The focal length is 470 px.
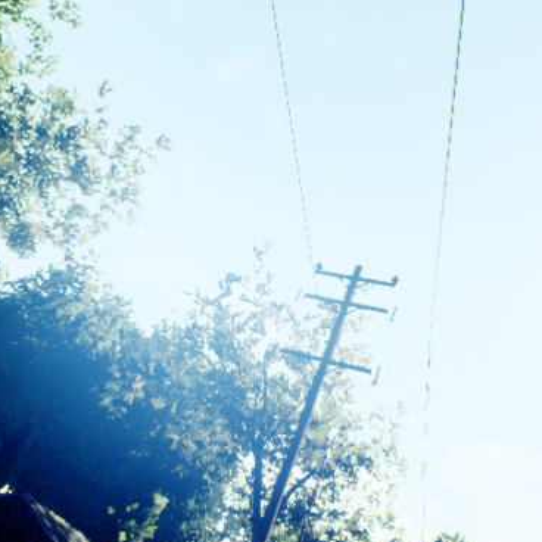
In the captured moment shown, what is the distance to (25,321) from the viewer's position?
2128 inches

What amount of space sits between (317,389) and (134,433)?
168ft

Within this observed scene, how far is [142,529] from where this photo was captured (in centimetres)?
5367

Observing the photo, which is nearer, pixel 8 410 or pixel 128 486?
pixel 8 410

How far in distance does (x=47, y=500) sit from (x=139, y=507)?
15141 mm

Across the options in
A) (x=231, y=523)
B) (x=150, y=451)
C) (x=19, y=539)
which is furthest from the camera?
(x=231, y=523)

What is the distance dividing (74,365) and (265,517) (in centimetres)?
5761

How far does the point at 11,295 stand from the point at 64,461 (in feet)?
83.5

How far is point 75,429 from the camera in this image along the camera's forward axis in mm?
55652

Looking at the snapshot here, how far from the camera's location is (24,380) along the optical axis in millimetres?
52830

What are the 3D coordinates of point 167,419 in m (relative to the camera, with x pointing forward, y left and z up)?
(57.27, 13.01, -18.40)

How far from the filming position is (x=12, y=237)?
1721 cm

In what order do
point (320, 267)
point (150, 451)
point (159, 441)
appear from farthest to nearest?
point (150, 451) > point (159, 441) > point (320, 267)

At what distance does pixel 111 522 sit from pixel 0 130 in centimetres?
4971

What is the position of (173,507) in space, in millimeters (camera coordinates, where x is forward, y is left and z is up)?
(61418, 13216, -31562)

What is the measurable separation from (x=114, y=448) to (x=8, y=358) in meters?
15.9

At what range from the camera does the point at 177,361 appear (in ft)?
208

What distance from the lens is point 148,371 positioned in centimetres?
5984

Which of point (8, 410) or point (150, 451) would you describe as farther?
point (150, 451)

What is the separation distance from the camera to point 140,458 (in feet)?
182

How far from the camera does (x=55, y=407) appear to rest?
2275 inches

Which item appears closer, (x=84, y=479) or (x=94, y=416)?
(x=94, y=416)

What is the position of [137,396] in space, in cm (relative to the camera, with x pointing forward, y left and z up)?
(5645, 1643, -1547)
